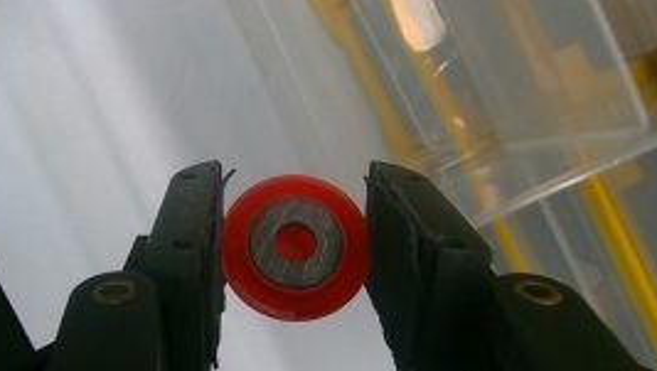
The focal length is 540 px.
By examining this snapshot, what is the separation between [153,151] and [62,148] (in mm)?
69

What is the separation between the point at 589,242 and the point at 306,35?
0.259m

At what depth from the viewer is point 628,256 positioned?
0.744 feet

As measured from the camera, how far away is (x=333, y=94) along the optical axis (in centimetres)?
42.2

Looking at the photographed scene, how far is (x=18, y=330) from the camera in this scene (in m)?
0.435

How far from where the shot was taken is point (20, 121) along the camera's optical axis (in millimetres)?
377

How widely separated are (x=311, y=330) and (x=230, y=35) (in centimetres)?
23.9

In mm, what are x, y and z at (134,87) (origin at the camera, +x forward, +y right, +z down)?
(393, -149, -75)

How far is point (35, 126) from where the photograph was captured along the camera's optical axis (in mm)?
380

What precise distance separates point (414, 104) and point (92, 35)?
243mm

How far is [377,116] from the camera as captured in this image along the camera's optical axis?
427 mm

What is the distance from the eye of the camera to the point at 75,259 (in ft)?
1.270

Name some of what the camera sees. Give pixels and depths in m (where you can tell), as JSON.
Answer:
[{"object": "clear drawer", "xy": [517, 35]}, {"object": "small red wheel", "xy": [296, 246], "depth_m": 0.093}]

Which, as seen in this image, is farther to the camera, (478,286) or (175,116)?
(175,116)

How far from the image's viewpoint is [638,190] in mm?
226

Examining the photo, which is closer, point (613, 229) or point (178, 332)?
point (178, 332)

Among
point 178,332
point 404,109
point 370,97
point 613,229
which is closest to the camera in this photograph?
point 178,332

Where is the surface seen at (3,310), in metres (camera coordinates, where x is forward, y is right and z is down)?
(0.436, -0.287, 0.112)
